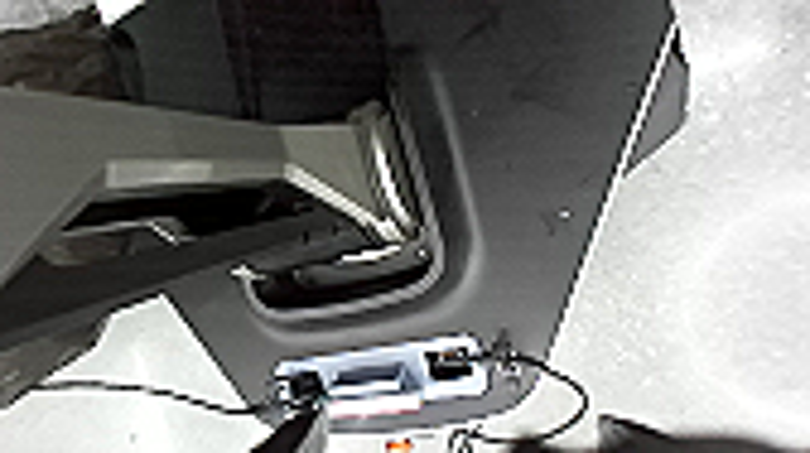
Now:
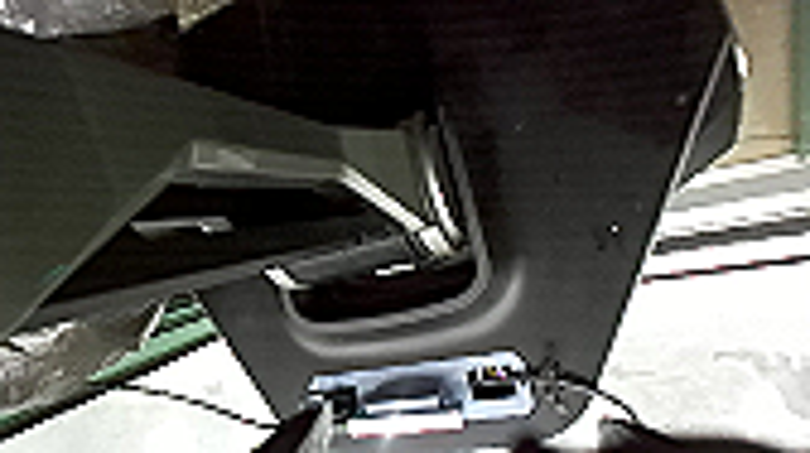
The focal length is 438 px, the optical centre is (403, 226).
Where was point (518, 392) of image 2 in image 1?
[474, 373]
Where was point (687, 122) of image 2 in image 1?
[634, 108]
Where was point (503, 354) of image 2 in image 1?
[460, 337]
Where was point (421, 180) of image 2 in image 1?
[373, 171]
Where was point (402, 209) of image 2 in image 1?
[353, 204]
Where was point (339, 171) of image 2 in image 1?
[285, 171]
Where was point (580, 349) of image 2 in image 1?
[531, 331]
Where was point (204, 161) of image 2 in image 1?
[123, 180]
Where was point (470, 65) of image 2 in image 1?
[422, 49]
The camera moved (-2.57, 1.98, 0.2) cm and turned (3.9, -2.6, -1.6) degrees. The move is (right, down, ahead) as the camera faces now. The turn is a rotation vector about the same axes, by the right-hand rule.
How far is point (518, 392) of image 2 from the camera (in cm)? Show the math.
In image 1: (474, 373)
Lens distortion: small
With the camera's turn undone = (474, 373) rotated by (-3.9, 2.6, 1.6) degrees = (492, 411)
Disparity in x = 492 - 518 = -26 px
Pixels from centre = 492 - 403 = 89 px
Depth = (focal length * move right - pixels from centre * move ahead) / disparity = (438 * (-2.57) - 89 * 0.2) / (-26) = (-1125.66 - 17.8) / (-26) = -1143.46 / (-26) = 44.0 cm
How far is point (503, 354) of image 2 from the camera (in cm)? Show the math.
In image 1: (460, 337)
Lens distortion: small
With the camera's turn undone = (460, 337) rotated by (-3.9, 2.6, 1.6) degrees = (478, 372)
Disparity in x = 478 - 503 = -25 px
Pixels from centre = 478 - 403 = 75 px
Depth = (focal length * move right - pixels from centre * move ahead) / disparity = (438 * (-2.57) - 75 * 0.2) / (-25) = (-1125.66 - 15) / (-25) = -1140.66 / (-25) = 45.6 cm
